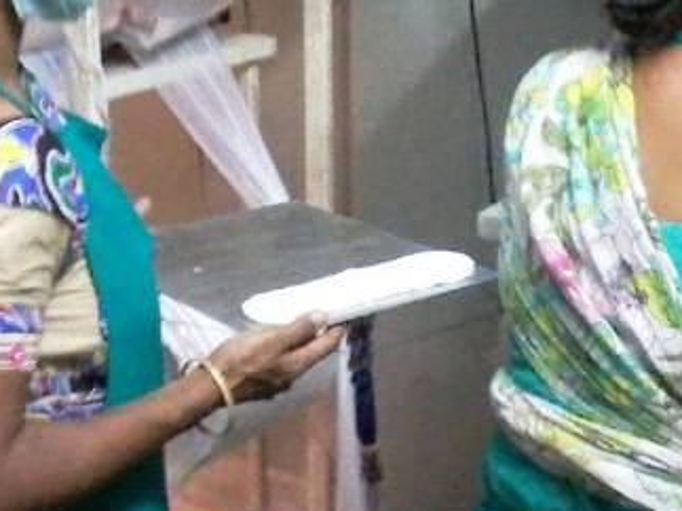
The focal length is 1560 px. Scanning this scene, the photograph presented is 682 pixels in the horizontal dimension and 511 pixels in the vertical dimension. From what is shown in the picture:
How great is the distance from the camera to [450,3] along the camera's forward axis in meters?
2.21

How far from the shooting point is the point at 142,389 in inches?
45.7

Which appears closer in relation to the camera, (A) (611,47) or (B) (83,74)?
(A) (611,47)

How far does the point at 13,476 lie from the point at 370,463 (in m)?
0.96

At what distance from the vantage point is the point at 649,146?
1.23 metres

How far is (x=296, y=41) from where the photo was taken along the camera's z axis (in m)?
2.37

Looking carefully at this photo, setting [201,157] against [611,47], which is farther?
[201,157]

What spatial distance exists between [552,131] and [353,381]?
697mm

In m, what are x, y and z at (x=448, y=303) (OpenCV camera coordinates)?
(0.16, 0.07, 2.38)

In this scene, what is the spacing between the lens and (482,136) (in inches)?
88.3

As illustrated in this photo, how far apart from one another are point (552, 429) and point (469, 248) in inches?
39.6

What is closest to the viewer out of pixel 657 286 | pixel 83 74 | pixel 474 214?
pixel 657 286

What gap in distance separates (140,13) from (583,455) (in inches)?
36.0

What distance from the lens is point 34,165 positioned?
1036 millimetres

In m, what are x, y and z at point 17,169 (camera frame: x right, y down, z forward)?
(-0.21, -0.06, 1.03)

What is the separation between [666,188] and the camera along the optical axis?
123 cm

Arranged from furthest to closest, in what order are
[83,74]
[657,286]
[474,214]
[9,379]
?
[474,214] → [83,74] → [657,286] → [9,379]

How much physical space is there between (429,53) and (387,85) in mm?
93

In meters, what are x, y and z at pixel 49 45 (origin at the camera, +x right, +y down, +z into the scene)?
(-0.34, -0.24, 1.80)

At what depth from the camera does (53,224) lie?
1042mm

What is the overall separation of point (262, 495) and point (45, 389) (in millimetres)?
1515

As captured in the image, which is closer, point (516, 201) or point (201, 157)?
point (516, 201)

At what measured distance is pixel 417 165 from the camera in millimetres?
2325
